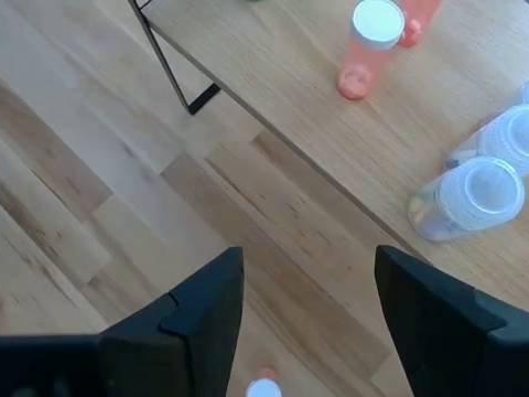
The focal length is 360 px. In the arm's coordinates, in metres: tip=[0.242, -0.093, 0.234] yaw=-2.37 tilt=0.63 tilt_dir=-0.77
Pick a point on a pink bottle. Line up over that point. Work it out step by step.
Pink bottle: pixel (378, 17)
Going straight down, the gripper lands at: (297, 286)
Gap right in the image ≈ 0.037 m
Gap up in the image ≈ 0.122 m
Image right, in the arm's axes = (cos(yaw), sin(yaw)) = (cos(-2.37), sin(-2.37)) = (-0.717, -0.697)
Image up, in the arm's axes = (-sin(yaw), cos(yaw)) = (0.697, -0.717)
Move = gap right × image right + gap up × image up = 0.037 × (-0.717, -0.697) + 0.122 × (0.697, -0.717) = (0.059, -0.113) m
Goal = tip + move = (0.242, -0.093) + (0.059, -0.113) = (0.301, -0.206) m
Distance to move = √(0.059² + (-0.113)²) = 0.127 m
Lined up to begin with (within 0.02 m)? 0.127 ≥ 0.02, so no
